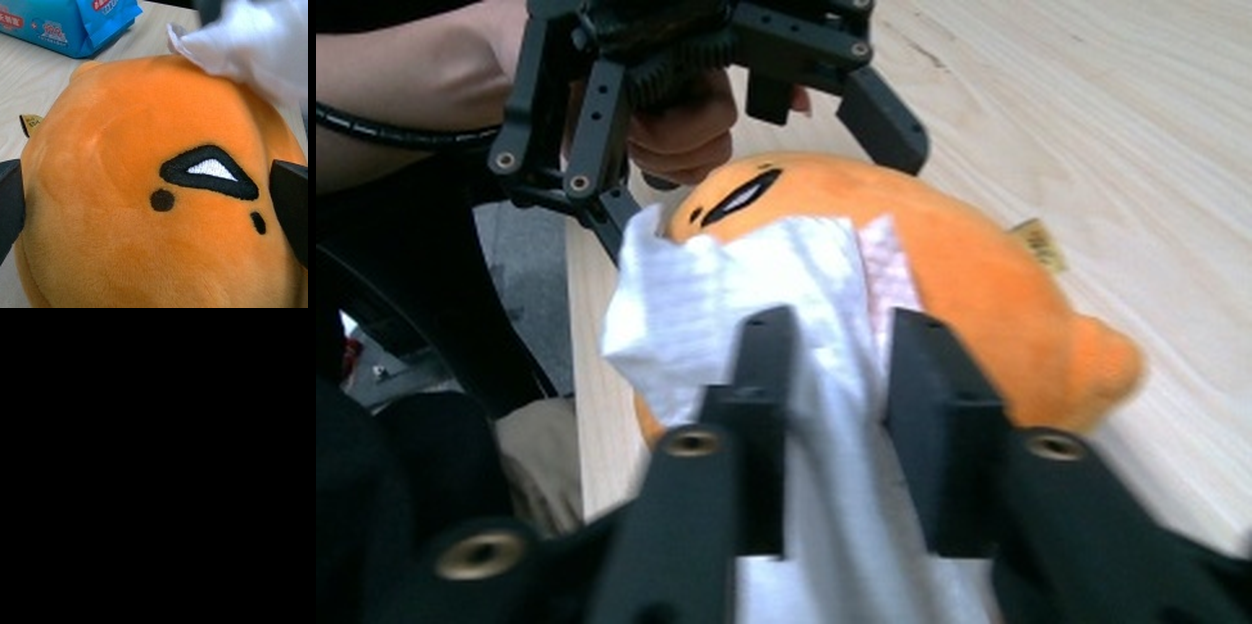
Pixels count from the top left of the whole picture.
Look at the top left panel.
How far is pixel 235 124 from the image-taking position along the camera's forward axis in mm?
96

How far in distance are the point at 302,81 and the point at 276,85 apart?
21mm

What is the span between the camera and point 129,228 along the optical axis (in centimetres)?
8.1

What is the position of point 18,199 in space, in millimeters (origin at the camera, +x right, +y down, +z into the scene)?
(-42, 14, 83)

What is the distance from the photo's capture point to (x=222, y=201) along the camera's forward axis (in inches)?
3.37

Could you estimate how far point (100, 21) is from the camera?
28.1 centimetres

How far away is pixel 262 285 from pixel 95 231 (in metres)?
0.05

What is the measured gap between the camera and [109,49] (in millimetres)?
313

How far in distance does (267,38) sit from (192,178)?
0.06 metres

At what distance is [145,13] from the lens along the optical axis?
39.5cm

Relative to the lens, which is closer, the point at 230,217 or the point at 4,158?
the point at 230,217

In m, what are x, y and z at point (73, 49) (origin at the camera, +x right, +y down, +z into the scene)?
(-0.083, -0.108, 0.278)

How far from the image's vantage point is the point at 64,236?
0.271ft

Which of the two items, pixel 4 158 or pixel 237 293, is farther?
pixel 4 158

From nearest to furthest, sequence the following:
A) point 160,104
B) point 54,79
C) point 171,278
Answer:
point 171,278 < point 160,104 < point 54,79

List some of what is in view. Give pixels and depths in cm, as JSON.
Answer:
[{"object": "plush", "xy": [156, 192], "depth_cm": 8.5}]

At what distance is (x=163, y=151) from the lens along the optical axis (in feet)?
0.29
